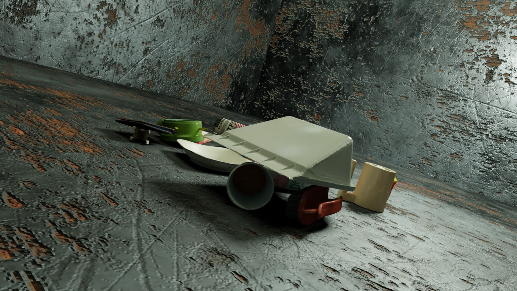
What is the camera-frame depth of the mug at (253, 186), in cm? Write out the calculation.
Edges: (226, 186), (274, 186)
Real span parallel to the image plane ~ 8.6 cm
Span in pixels = 274 - 226 = 48 px
Focal length ~ 370 px
Distance from the camera = focal length * real span / span in pixels = 370 * 8.6 / 48 = 66.3 cm
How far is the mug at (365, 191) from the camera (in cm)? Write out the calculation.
Edges: (338, 191), (384, 208)
Real span parallel to the image plane ~ 12.2 cm
Span in pixels = sqrt((384 - 338)**2 + (208 - 191)**2) = 49 px
Distance from the camera = focal length * real span / span in pixels = 370 * 12.2 / 49 = 92.1 cm
